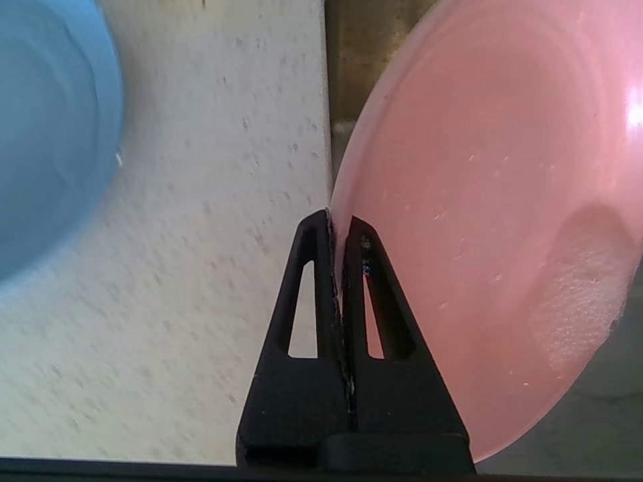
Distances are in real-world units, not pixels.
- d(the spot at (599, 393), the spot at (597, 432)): 0.038 m
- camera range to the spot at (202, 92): 0.248 m
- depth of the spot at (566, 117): 0.209 m
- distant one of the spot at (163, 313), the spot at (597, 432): The spot at (597, 432)
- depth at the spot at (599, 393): 0.456 m
